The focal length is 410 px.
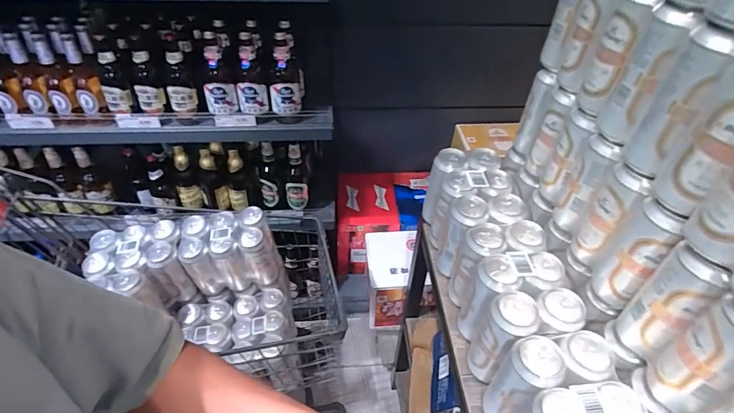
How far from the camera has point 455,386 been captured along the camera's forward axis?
2.779 feet

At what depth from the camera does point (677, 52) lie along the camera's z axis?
429 millimetres

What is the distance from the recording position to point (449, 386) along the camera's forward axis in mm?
864

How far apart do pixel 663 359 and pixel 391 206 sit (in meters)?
1.224

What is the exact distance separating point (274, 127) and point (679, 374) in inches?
37.69

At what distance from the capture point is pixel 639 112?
0.481 meters

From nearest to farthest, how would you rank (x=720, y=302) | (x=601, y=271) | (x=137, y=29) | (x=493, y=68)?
(x=720, y=302) → (x=601, y=271) → (x=137, y=29) → (x=493, y=68)

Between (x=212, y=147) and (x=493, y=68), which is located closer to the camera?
(x=212, y=147)

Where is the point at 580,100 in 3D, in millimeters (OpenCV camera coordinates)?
(313, -155, 601)

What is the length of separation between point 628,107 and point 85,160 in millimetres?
1306

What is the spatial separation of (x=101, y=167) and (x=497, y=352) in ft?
3.895

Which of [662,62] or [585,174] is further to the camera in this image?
[585,174]

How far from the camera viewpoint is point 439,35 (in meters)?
1.367

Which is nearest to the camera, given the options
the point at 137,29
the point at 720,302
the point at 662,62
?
the point at 720,302

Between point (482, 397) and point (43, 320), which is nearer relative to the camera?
point (43, 320)

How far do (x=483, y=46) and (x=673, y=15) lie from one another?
1014mm

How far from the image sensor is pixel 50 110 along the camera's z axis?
1.024 metres

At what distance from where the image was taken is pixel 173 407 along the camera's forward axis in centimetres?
37.6

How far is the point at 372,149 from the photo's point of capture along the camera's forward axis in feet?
5.795

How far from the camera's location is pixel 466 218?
679 millimetres

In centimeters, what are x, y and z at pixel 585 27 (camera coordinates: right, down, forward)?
(31.2, -25.5, 58.6)

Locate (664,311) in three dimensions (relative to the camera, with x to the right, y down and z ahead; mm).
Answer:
(323, 114, 447)

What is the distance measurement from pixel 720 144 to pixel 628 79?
15.0 cm
